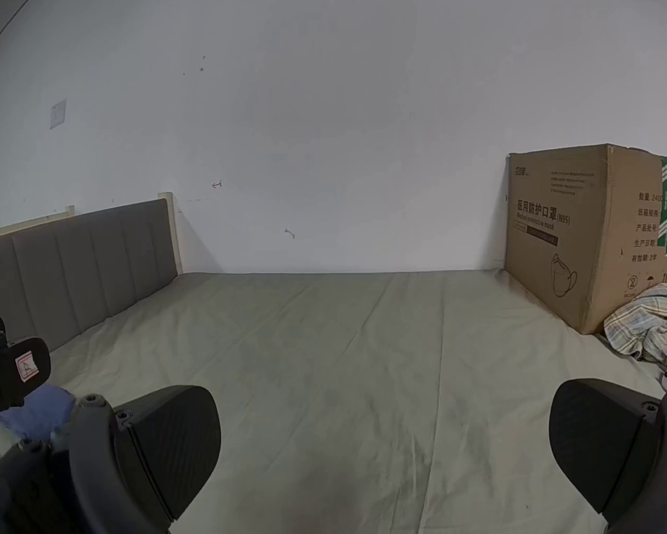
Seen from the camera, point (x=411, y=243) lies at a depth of 1168 millimeters.
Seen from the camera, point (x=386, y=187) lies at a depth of 1116 millimeters.
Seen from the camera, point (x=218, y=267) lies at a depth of 1331 millimeters.
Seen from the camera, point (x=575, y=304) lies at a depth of 608 millimeters.
